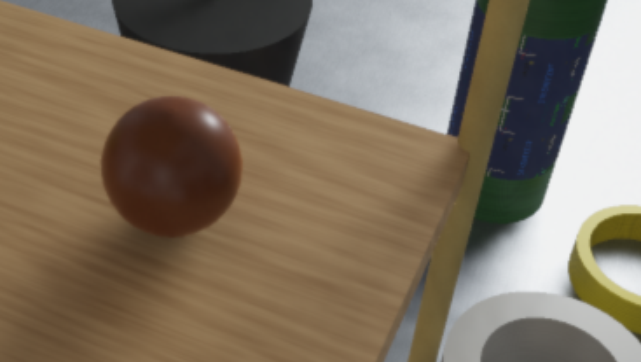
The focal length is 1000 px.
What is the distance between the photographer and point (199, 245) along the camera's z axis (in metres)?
0.29

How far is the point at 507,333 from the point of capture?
22.44 inches

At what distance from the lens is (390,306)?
0.903 ft

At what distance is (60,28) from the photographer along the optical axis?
1.184 ft

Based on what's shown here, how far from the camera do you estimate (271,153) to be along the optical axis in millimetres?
319

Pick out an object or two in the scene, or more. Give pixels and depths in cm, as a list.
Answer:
- bottle [551,14]: 58.0 cm
- ball [172,167]: 26.1 cm

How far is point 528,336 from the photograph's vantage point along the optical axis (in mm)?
578
